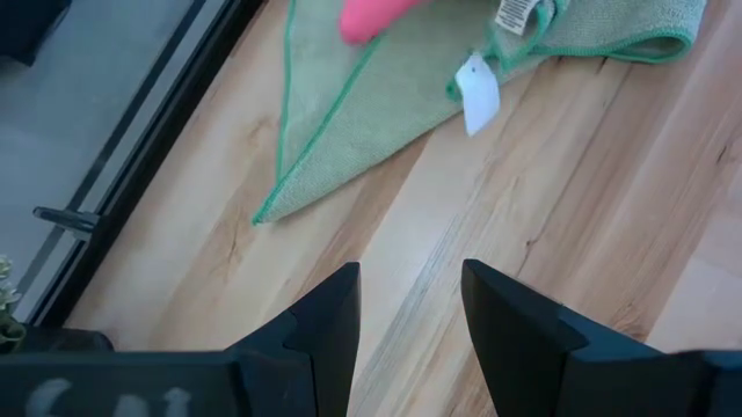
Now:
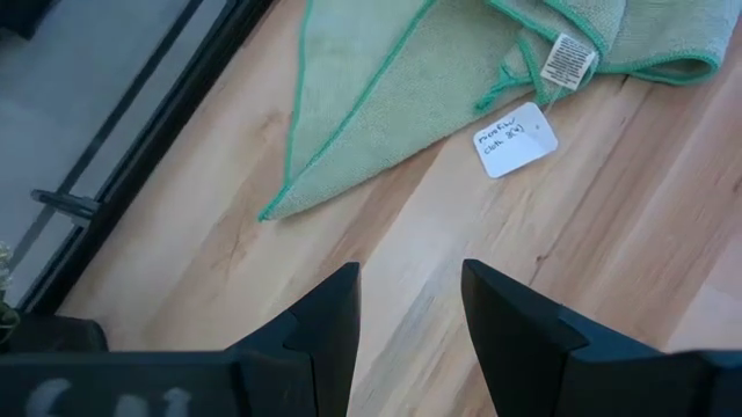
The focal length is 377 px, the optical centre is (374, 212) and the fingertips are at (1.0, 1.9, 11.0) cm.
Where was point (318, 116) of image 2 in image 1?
[304, 117]
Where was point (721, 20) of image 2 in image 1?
out of view
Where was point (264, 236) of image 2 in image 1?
[260, 239]
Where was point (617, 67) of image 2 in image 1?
[593, 50]
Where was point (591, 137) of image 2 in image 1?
[574, 121]
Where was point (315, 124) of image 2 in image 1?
[302, 125]
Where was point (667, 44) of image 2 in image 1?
[640, 24]
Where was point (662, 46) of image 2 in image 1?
[635, 26]
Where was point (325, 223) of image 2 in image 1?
[318, 222]
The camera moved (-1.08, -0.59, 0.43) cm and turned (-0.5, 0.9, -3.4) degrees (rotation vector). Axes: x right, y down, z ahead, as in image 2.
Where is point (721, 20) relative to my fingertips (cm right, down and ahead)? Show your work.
Match in image 1: out of view, so can't triangulate
Depth ≈ 22.3 cm
Right of the camera ≈ 20.8 cm
Down from the camera ≈ -11.5 cm
Offset = (right, down, depth) - fingertips = (20.8, -11.5, 22.3) - (1.0, 1.9, 11.0) = (19.8, -13.4, 11.3) cm
Between the fingers? no
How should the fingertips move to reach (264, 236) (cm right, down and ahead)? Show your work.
Match in image 1: (260, 239)
Lens distortion: small
Without the rotation = (260, 239) rotated by (0.5, -0.9, 3.4) degrees = (252, 229)
Disparity in x = 252 - 264 = -12 px
Pixels from centre = 252 - 374 = -122 px
Depth = (focal length * move right - pixels from centre * move ahead) / disparity = (377 * (-1.08) - (-122) * 0.43) / (-12) = (-407.16 - (-52.46)) / (-12) = -354.7 / (-12) = 29.6 cm
Right of the camera = (x - centre x) * depth / focal length = (264 - 374) * 29.6 / 377 = -8.6 cm
Down from the camera = (y - centre y) * depth / focal length = (236 - 212) * 29.6 / 377 = 1.9 cm
Offset = (right, down, depth) - fingertips = (-8.6, 1.9, 29.6) - (1.0, 1.9, 11.0) = (-9.6, 0.0, 18.6) cm
Between the fingers? no
